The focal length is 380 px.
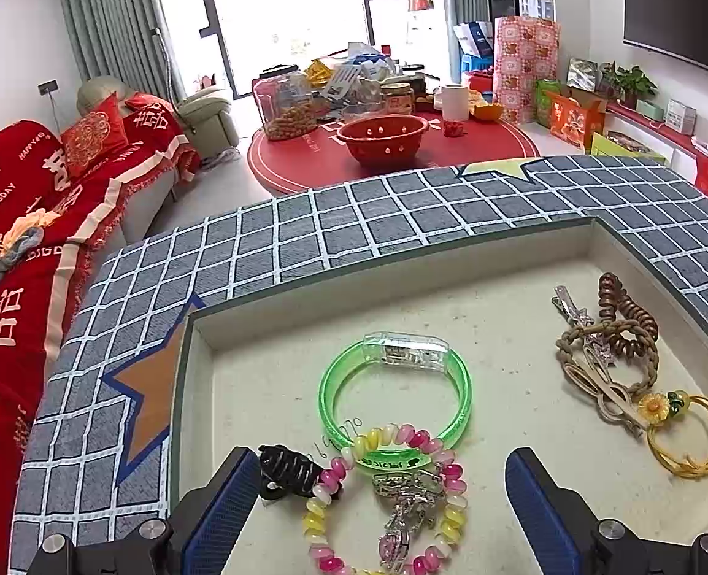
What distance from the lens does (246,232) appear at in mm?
368

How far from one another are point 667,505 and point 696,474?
26mm

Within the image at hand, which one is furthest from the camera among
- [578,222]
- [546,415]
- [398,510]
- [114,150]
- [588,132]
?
[588,132]

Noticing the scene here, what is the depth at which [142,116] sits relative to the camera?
1665 millimetres

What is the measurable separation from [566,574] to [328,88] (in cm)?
130.9

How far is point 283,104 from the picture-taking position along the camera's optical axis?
115.9 cm

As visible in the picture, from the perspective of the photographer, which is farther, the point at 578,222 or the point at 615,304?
the point at 578,222

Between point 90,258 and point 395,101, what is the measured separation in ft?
3.196

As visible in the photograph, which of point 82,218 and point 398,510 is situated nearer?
point 398,510

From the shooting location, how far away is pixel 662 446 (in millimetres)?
132

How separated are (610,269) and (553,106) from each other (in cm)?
233.5

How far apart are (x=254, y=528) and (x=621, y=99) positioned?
2620mm

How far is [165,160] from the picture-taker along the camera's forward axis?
1608 millimetres

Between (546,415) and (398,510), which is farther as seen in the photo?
(546,415)

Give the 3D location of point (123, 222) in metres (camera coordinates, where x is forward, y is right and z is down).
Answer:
(1.197, -0.845, -0.271)

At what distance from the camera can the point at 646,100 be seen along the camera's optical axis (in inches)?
61.02

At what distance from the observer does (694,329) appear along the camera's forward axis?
0.156 metres

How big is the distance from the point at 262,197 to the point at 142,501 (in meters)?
1.715

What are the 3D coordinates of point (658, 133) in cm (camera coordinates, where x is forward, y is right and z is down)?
(134.9, 149.3, -87.7)

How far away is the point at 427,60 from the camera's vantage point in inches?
139.76

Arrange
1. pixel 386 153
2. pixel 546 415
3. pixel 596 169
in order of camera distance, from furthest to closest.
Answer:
pixel 386 153 > pixel 596 169 > pixel 546 415

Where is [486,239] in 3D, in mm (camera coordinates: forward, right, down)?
(233, 84, -33)

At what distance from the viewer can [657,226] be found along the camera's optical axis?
0.926 feet
